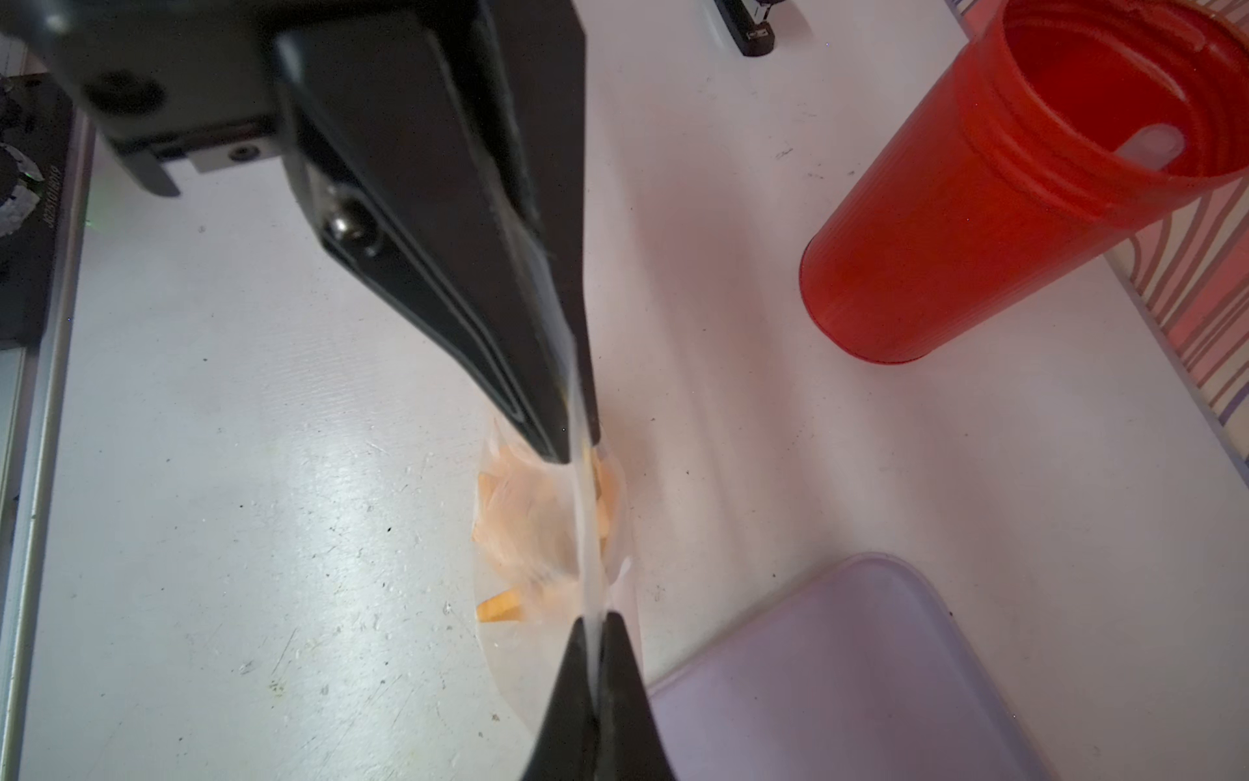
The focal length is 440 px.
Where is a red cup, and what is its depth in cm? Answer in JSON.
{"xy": [1090, 93], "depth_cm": 20.7}
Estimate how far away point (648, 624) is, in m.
0.240
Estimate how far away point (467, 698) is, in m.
0.225
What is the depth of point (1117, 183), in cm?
15.8
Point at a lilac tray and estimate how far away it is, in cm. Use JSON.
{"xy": [847, 690], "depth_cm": 23.9}
